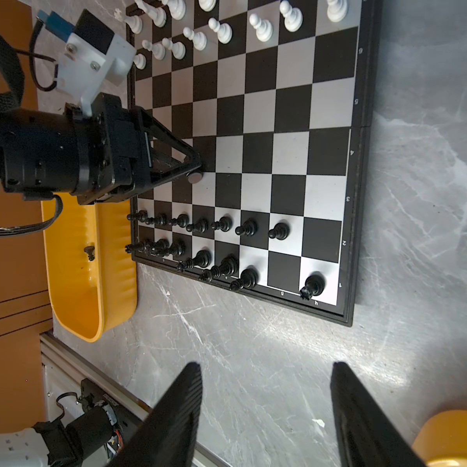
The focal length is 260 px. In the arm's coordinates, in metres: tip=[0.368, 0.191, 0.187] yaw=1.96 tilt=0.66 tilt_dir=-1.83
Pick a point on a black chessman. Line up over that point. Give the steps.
Black chessman: at (314, 286)
Spot straight below the gripper: (355, 274)
Offset right in the image: about -0.032 m
Offset up in the image: about -0.010 m
Image right, in the arm's axes = (cos(yaw), sin(yaw)) = (cos(1.96), sin(1.96)) = (-0.379, 0.925)
Image up, in the arm's axes = (-sin(yaw), cos(yaw)) = (-0.925, -0.379)
Move = offset right * image right + offset up * image up = -0.032 * (-0.379, 0.925) + (-0.010) * (-0.925, -0.379) = (0.021, -0.026) m
Target = tip + move = (0.368, 0.191) + (0.021, -0.026) = (0.389, 0.165) m
Distance to move = sqrt(0.021^2 + (-0.026)^2) = 0.033 m
Lined up before moving (within 0.02 m)? 0.033 >= 0.02, so no
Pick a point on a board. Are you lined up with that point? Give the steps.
Board: at (270, 106)
Spot straight below the gripper: (355, 274)
Offset right in the image: about -0.082 m
Offset up in the image: about 0.144 m
Image right, in the arm's axes = (cos(yaw), sin(yaw)) = (cos(1.96), sin(1.96)) = (-0.379, 0.925)
Image up, in the arm's axes = (-sin(yaw), cos(yaw)) = (-0.925, -0.379)
Move = offset right * image right + offset up * image up = -0.082 * (-0.379, 0.925) + 0.144 * (-0.925, -0.379) = (-0.102, -0.130) m
Target = tip + move = (0.368, 0.191) + (-0.102, -0.130) = (0.266, 0.061) m
Distance to move = sqrt((-0.102)^2 + (-0.130)^2) = 0.165 m
Lined up (within 0.02 m)? 0.165 >= 0.02, so no
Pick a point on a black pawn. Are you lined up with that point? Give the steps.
Black pawn: at (280, 230)
Spot straight below the gripper: (355, 274)
Offset right in the image: about -0.067 m
Offset up in the image: about 0.033 m
Image right, in the arm's axes = (cos(yaw), sin(yaw)) = (cos(1.96), sin(1.96)) = (-0.379, 0.925)
Image up, in the arm's axes = (-sin(yaw), cos(yaw)) = (-0.925, -0.379)
Move = offset right * image right + offset up * image up = -0.067 * (-0.379, 0.925) + 0.033 * (-0.925, -0.379) = (-0.005, -0.074) m
Target = tip + move = (0.368, 0.191) + (-0.005, -0.074) = (0.363, 0.117) m
Distance to move = sqrt((-0.005)^2 + (-0.074)^2) = 0.074 m
Lined up (within 0.02 m)? 0.074 >= 0.02, so no
